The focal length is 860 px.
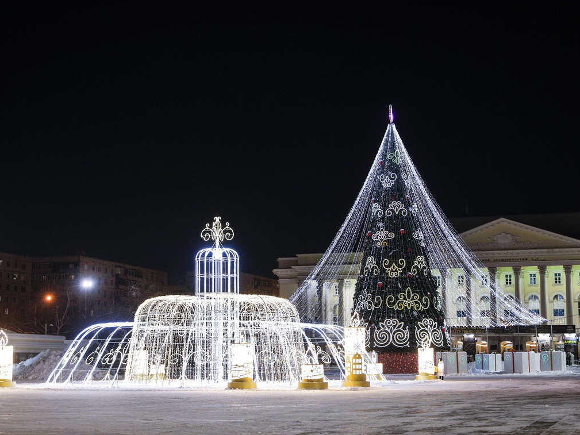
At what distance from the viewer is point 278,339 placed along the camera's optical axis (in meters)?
27.5

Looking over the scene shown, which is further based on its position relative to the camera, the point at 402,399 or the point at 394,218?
the point at 394,218

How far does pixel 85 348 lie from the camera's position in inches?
1033

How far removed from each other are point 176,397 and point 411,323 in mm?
22294

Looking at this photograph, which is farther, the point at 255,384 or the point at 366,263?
the point at 366,263

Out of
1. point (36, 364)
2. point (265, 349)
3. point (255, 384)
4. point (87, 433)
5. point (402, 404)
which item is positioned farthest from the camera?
point (36, 364)

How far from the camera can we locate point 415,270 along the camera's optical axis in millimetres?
41867

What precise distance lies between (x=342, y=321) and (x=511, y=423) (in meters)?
58.6

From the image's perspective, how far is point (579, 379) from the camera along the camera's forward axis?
36.2 m

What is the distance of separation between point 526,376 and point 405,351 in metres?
5.70

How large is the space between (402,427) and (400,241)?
29.1 metres

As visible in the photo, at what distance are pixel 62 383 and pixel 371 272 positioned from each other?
18.0 metres

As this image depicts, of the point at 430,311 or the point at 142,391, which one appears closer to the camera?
the point at 142,391

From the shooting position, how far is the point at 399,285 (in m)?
41.6

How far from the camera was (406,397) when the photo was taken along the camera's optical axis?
21.1 m

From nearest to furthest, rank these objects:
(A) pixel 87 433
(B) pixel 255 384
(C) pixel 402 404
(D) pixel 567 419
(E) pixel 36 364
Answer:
(A) pixel 87 433, (D) pixel 567 419, (C) pixel 402 404, (B) pixel 255 384, (E) pixel 36 364

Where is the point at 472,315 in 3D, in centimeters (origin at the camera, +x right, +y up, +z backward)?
(1587, -854, -7488)

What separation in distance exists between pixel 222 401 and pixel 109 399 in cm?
310

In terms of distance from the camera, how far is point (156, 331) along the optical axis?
2682 centimetres

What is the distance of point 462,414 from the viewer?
52.0 ft

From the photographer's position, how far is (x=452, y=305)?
78.4 meters

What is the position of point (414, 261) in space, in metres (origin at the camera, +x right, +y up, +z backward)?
(6.03, -2.12, -41.83)

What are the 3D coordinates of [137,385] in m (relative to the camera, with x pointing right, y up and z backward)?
(-4.81, -5.29, -27.14)
